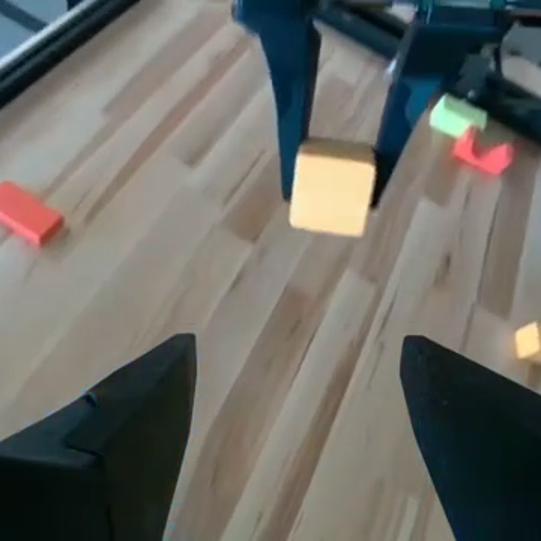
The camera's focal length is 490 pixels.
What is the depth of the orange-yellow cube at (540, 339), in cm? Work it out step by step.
Real size ≈ 3.9 cm
Edge pixels: (540, 323), (540, 362)
Size in pixels = 362 − 323 = 39 px
Depth = focal length × real size / size in pixels = 490 × 3.9 / 39 = 49.0 cm
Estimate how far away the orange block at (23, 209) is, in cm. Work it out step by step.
Real size ≈ 3.4 cm
Edge pixels: (10, 229), (33, 196)
Size in pixels = √((33 − 10)² + (229 − 196)²) = 40 px
Depth = focal length × real size / size in pixels = 490 × 3.4 / 40 = 41.6 cm
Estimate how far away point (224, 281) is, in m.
0.440
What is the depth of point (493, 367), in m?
0.473
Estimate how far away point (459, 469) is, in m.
0.084
